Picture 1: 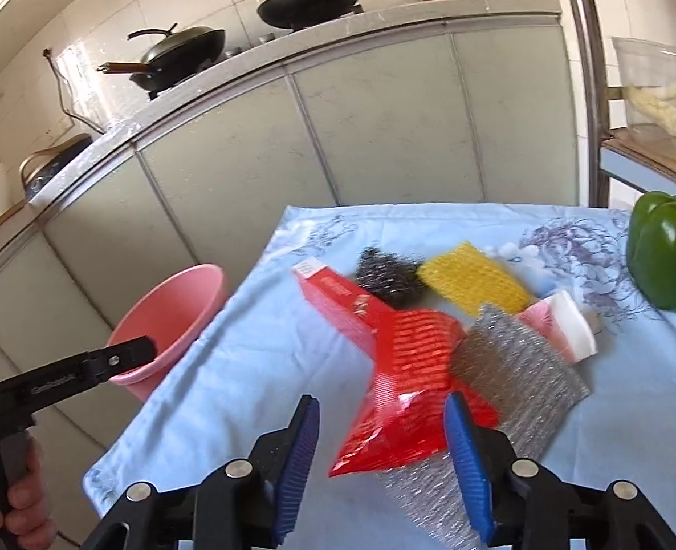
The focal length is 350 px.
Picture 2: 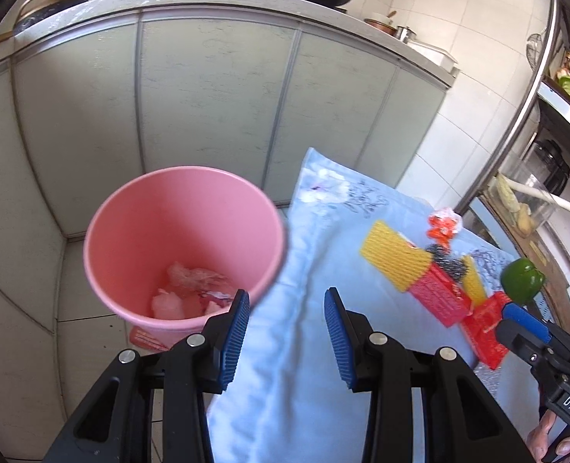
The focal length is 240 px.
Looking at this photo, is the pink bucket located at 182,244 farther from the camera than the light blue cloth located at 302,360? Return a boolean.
true
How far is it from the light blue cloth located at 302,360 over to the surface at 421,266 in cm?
15.5
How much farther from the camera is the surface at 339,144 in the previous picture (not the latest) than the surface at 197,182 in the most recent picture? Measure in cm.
48.7
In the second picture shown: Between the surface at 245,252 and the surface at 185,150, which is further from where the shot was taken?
surface at 185,150
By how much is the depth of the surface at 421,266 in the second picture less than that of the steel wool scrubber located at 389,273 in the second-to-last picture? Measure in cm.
4.9
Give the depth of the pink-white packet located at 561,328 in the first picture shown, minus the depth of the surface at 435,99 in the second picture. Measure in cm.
-59.9
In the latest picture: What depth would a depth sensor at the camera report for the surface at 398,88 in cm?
69.6
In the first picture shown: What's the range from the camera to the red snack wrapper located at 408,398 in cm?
15.1
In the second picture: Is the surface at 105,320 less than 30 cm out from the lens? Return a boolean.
false
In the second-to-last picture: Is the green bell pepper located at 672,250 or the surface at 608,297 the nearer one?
green bell pepper located at 672,250
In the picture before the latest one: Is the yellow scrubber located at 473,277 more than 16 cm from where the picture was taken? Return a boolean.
true
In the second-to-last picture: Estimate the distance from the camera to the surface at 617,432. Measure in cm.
14.1
